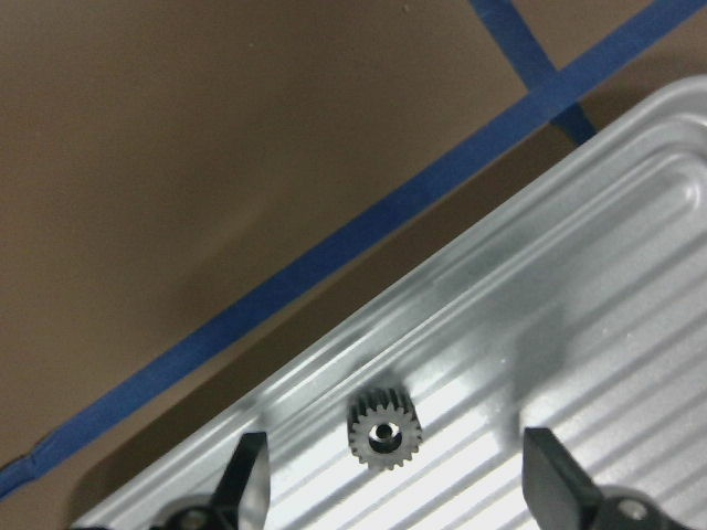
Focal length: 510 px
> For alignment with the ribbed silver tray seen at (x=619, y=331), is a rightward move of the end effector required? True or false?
True.
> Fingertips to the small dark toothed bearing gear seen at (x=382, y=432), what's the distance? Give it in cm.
I'd put it at 0.9 cm.
